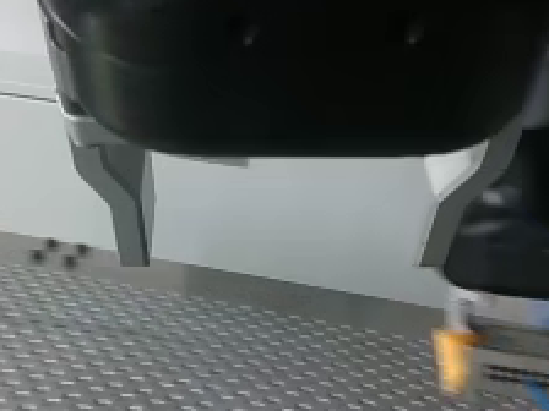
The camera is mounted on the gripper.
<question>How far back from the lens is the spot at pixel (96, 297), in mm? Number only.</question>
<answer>583</answer>
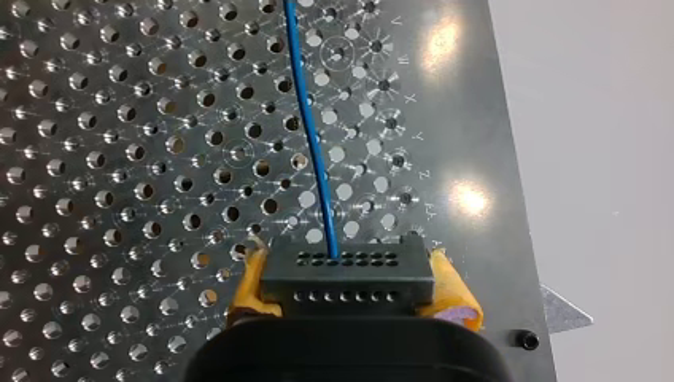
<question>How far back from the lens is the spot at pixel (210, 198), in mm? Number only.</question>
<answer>248</answer>
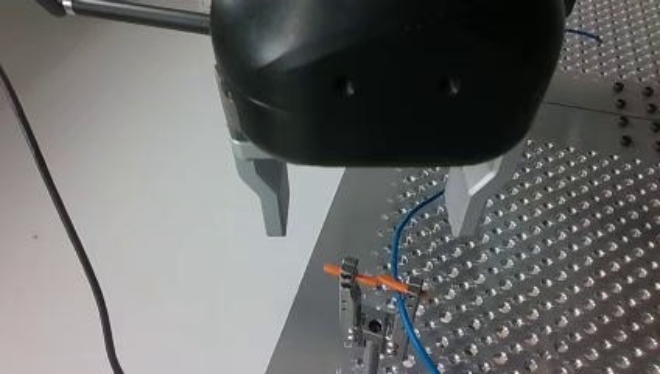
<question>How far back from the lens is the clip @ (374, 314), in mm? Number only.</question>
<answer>216</answer>
